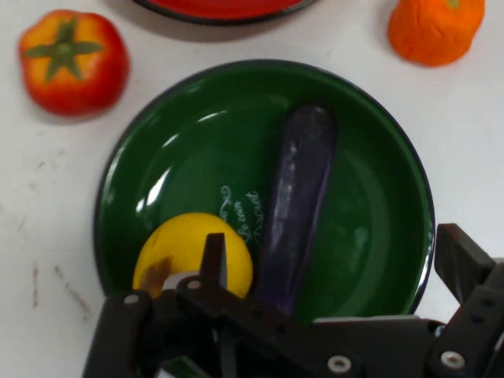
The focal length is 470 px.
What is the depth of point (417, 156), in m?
0.322
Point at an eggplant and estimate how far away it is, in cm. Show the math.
Pixel: (298, 204)
Opposite edges: (270, 202), (319, 212)
Size in the image = √((319 - 270)² + (212 - 202)²) = 50 px
Actual size ≈ 3.3 cm
Distance = focal length · actual size / size in the image = 470 · 3.3 / 50 = 31.0 cm
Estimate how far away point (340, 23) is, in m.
0.363
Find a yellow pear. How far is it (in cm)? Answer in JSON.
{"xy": [186, 247], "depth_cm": 27.5}
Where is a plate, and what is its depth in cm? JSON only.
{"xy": [197, 157], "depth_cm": 34.6}
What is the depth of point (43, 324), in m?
0.341
